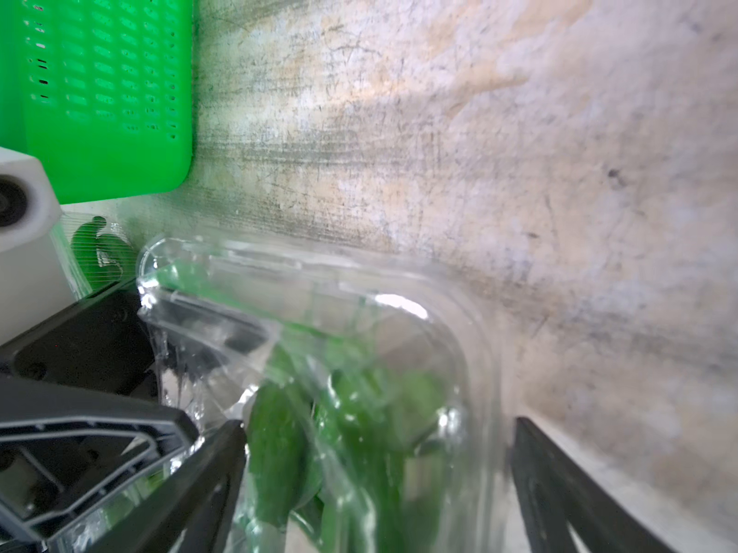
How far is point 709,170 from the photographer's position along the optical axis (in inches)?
2.94

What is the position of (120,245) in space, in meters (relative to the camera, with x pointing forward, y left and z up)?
(0.330, 0.260, 0.031)

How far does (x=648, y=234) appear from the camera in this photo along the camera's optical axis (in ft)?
0.273

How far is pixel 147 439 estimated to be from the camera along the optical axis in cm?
10.9

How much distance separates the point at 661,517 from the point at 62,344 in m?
0.227

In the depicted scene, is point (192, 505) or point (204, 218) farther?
point (204, 218)

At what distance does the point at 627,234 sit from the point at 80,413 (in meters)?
0.177

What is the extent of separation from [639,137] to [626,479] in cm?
9.3

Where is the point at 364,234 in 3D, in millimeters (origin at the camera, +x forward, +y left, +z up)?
(142, 2, 18)

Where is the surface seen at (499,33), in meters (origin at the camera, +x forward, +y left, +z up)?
(0.099, -0.044, 0.076)

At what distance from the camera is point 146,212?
291 mm

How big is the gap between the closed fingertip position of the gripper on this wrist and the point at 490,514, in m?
0.056

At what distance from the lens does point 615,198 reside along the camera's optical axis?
0.087m

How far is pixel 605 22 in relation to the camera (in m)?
0.083

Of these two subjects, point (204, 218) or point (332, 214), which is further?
point (204, 218)

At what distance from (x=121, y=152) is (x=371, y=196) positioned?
0.496 feet

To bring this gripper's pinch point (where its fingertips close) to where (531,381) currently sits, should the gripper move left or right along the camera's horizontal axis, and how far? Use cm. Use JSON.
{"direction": "right", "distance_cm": 5.3}

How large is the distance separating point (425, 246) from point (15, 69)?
199mm

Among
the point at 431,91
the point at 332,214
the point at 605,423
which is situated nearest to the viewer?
the point at 605,423

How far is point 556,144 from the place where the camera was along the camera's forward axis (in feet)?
0.307

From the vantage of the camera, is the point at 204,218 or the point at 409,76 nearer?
the point at 409,76

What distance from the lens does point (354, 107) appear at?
0.451 feet

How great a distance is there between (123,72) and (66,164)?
5.7 cm

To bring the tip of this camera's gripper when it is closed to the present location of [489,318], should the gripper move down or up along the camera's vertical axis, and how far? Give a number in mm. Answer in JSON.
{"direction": "up", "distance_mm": 33}

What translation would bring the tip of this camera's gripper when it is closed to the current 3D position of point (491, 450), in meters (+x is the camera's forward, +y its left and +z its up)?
(0.017, -0.042, -0.012)

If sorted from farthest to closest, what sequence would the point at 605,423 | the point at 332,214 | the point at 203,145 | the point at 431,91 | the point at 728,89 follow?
the point at 203,145 → the point at 332,214 → the point at 431,91 → the point at 605,423 → the point at 728,89

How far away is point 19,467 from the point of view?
11.2cm
